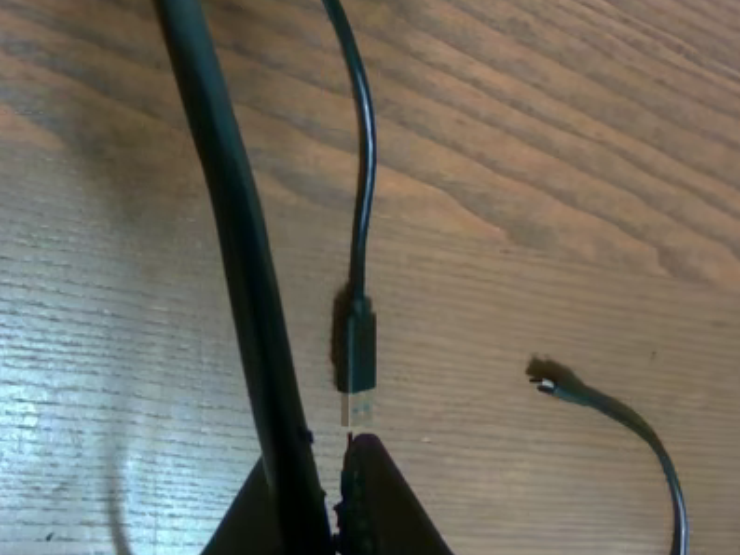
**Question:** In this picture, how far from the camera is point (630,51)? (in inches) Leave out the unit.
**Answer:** 9.6

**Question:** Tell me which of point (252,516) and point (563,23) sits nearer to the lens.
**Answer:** point (252,516)

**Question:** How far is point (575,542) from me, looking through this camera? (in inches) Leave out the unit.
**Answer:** 11.5

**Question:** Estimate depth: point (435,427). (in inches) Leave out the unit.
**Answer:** 9.7

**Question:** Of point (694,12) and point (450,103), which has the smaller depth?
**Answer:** point (450,103)

